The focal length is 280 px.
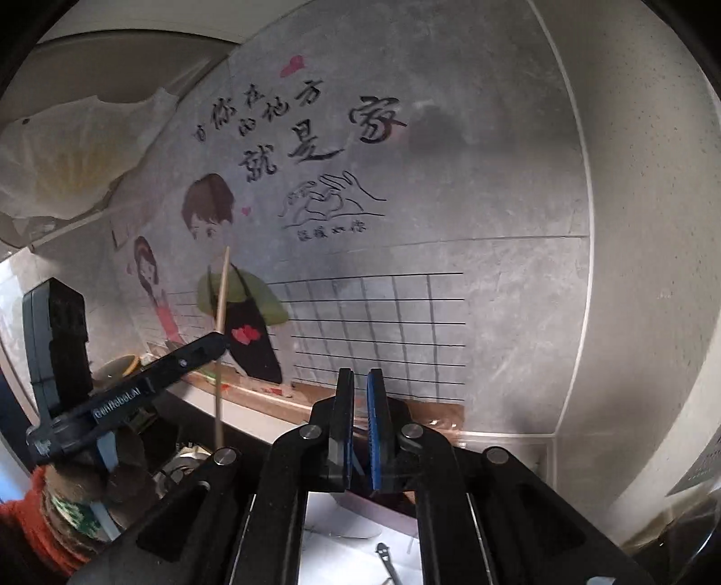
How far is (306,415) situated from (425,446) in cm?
48.2

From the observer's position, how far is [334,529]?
0.308 m

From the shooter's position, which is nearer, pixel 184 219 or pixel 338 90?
pixel 338 90

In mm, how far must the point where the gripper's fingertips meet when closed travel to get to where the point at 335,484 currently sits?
66

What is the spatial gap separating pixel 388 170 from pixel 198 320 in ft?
1.754

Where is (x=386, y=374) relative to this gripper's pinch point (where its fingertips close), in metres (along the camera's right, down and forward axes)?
(0.037, 0.060, 0.255)

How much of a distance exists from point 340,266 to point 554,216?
0.812 feet

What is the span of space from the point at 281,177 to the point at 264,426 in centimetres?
50.0

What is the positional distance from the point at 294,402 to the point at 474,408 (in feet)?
1.127

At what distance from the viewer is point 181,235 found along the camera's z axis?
0.459m

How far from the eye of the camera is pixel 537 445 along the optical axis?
0.308m

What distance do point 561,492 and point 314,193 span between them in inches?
18.56

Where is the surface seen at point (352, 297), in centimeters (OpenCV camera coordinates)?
(-0.9, -1.1, 34.9)

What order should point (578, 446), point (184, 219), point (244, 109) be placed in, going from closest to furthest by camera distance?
point (578, 446) < point (244, 109) < point (184, 219)

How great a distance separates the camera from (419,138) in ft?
0.755

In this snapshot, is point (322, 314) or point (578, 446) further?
point (322, 314)

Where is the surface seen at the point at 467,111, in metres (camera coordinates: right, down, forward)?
(0.101, -0.183, 0.198)

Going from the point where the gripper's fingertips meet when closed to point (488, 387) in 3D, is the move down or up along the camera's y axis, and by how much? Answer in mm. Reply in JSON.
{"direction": "down", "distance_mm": 69}

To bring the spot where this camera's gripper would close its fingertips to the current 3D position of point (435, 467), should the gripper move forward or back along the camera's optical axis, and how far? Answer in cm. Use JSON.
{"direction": "back", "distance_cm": 6.8}

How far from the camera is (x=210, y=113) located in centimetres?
30.6

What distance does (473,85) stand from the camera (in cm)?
18.2

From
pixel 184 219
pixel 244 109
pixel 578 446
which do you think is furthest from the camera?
pixel 184 219

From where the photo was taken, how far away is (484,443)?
349mm

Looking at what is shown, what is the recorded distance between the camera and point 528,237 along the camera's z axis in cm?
22.8

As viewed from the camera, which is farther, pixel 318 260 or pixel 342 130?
pixel 318 260

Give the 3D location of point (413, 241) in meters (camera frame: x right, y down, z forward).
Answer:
(0.057, -0.068, 0.283)

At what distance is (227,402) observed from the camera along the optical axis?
25.45 inches
